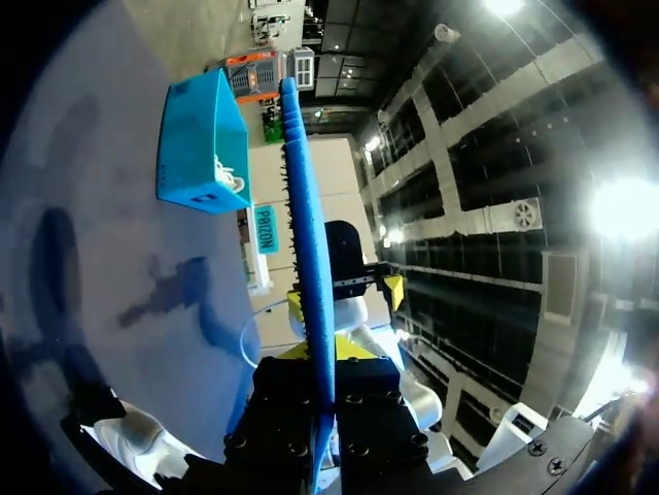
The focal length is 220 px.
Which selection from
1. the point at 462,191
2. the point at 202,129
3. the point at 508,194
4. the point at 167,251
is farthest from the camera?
the point at 462,191

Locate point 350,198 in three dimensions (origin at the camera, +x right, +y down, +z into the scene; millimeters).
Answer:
(273, -644, 2541)

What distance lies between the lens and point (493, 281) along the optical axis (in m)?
4.059

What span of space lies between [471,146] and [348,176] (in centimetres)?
400.6

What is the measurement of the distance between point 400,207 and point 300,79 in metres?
5.659

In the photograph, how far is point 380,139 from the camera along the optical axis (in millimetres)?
7334

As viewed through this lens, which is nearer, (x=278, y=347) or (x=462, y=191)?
(x=278, y=347)

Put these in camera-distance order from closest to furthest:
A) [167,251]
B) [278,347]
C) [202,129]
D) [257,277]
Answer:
1. [202,129]
2. [167,251]
3. [257,277]
4. [278,347]

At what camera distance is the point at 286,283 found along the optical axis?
2.263m

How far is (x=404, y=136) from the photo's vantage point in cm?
617.1

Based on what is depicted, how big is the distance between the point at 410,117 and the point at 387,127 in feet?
4.110

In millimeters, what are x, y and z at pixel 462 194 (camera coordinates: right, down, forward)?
(3434, -1475, 4634)

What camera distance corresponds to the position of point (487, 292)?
4216mm

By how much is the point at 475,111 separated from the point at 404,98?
9.459 ft

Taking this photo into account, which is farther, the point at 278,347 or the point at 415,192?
the point at 415,192

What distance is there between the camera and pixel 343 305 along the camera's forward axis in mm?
457

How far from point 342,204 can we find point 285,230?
726mm

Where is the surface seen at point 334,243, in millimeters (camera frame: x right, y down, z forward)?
(9, -12, 305)

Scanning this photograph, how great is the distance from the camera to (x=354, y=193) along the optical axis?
2.554m

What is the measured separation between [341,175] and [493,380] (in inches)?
249.27

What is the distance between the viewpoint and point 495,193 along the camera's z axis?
3.718 m

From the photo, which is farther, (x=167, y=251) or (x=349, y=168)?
(x=349, y=168)

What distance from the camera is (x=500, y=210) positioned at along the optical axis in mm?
3538
